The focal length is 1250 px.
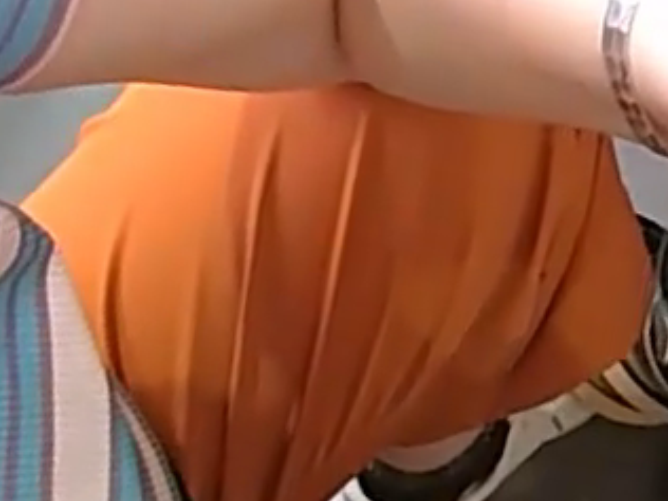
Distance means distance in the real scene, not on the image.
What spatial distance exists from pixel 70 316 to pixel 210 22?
0.077 m

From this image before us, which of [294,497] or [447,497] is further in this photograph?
[447,497]

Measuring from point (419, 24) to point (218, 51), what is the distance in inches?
2.03

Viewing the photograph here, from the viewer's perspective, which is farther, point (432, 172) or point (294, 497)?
point (294, 497)

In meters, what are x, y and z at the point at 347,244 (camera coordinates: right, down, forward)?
(0.005, -0.002, 0.433)

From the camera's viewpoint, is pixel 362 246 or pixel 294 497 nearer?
pixel 362 246

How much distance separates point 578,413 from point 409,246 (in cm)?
35.4

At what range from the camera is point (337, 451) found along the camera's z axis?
0.493 metres

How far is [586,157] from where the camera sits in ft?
1.468

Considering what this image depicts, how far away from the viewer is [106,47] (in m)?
0.293

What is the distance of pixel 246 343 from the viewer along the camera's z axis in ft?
1.474

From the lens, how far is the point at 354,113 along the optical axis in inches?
16.29

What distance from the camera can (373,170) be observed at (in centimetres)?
42.2

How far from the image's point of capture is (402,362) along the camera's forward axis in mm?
462

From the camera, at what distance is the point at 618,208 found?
545 mm

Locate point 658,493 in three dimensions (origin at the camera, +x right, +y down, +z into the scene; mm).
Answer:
(204, 152, 758)

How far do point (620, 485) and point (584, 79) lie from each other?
1.760 feet

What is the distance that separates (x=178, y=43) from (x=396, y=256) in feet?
0.485

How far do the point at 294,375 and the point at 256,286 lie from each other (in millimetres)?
38

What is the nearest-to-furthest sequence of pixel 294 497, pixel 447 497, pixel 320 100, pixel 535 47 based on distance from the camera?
pixel 535 47, pixel 320 100, pixel 294 497, pixel 447 497

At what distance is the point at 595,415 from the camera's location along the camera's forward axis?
77.2 centimetres

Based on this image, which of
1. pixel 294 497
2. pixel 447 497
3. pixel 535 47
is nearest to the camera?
pixel 535 47

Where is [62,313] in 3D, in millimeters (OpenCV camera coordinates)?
(-61, 15, 294)
